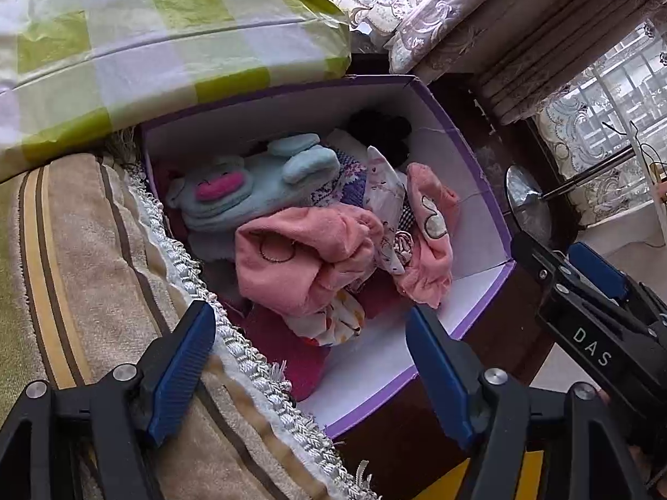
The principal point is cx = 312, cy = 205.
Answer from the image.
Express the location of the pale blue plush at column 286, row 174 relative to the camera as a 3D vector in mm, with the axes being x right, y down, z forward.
(-16, -29, 229)
